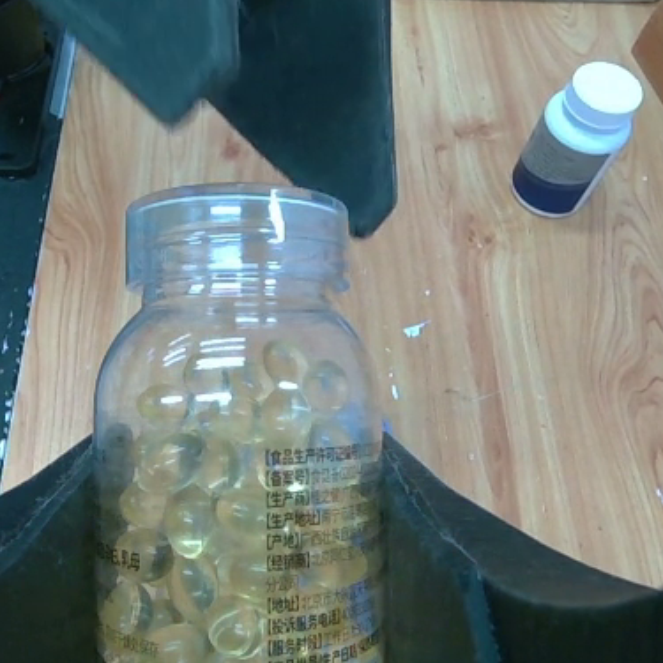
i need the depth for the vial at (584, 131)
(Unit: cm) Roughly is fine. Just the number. 39
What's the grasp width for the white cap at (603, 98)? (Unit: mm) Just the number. 37
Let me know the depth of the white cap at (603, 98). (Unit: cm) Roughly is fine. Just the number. 37
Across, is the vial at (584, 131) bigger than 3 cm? yes
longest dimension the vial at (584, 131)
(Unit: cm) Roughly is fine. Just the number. 9
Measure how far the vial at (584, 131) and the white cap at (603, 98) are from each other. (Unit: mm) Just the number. 20
